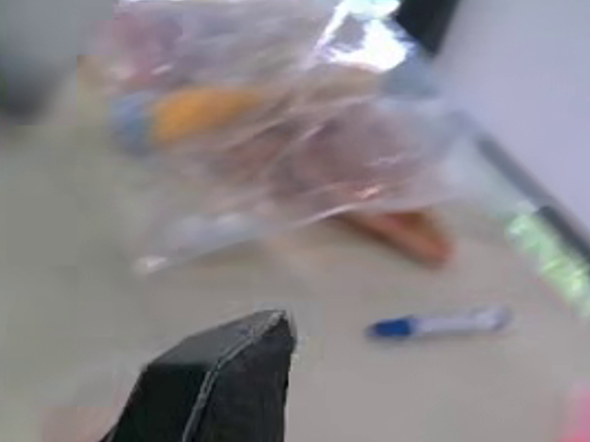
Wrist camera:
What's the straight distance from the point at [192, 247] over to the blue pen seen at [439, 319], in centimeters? roughly 18.3cm
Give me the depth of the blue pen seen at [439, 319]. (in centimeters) roughly 59.5cm
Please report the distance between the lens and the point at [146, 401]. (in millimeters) roughly 75mm
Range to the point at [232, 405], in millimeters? roughly 79mm
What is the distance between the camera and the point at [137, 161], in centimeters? roughly 57.1cm
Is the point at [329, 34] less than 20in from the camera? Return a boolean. false
